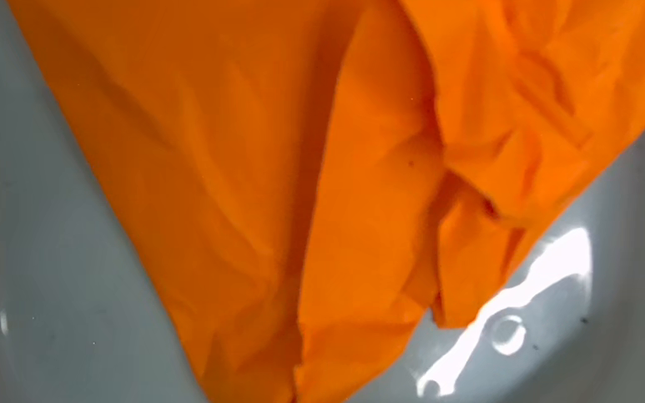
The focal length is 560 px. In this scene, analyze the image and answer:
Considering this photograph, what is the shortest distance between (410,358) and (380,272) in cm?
2.1

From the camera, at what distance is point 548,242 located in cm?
10.0

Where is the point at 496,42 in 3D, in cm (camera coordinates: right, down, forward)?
(2.6, -2.3, 8.6)

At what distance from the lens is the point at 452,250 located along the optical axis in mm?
88

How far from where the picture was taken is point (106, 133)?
0.090 m

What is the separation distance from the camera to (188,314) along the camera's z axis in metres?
0.094

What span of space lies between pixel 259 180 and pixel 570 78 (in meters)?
0.049

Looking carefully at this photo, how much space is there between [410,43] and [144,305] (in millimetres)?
60

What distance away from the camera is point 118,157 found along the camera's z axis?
9.1 centimetres

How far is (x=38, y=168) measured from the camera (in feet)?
0.320

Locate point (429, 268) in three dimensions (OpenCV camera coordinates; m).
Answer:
(0.017, 0.010, 0.091)

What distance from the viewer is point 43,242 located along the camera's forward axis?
0.097 m

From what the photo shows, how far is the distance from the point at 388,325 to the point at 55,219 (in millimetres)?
60

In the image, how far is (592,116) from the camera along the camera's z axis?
86 millimetres

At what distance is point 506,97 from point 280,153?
34 mm

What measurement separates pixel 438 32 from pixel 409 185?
2.1cm

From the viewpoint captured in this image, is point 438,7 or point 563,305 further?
point 563,305

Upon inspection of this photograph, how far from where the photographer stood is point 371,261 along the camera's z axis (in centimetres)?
8.7

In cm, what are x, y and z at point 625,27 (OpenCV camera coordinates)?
(4.5, -2.4, 8.5)
